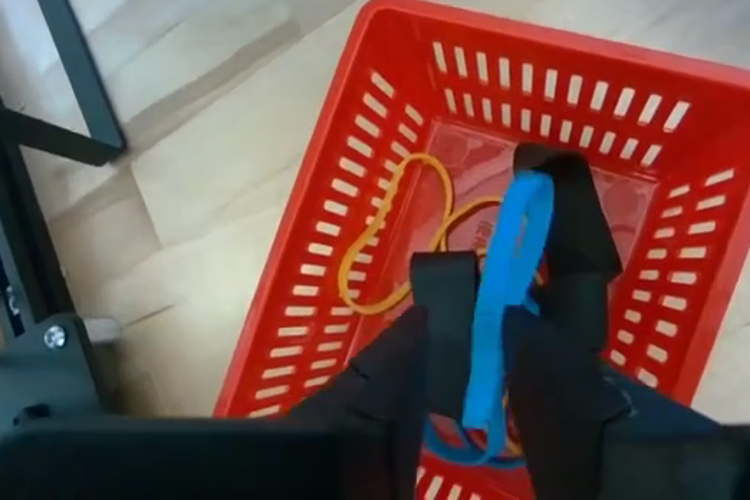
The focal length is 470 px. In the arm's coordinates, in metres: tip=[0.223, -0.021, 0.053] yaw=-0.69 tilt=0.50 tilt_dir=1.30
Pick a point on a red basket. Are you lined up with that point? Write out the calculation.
Red basket: at (463, 82)
Going straight down, the gripper lands at: (475, 321)
Offset right in the picture ≈ -0.004 m
Offset up in the picture ≈ 0.077 m
Picture right, in the arm's axes = (cos(yaw), sin(yaw)) = (cos(-0.69), sin(-0.69)) = (0.771, -0.637)
Picture up, in the arm's axes = (-sin(yaw), cos(yaw)) = (0.637, 0.771)
Move = offset right * picture right + offset up * picture up = -0.004 * (0.771, -0.637) + 0.077 * (0.637, 0.771) = (0.046, 0.062) m
Goal = tip + move = (0.223, -0.021) + (0.046, 0.062) = (0.269, 0.041) m
Length of the move = sqrt(0.046^2 + 0.062^2) = 0.077 m
Lined up (within 0.02 m)? 0.077 >= 0.02, so no
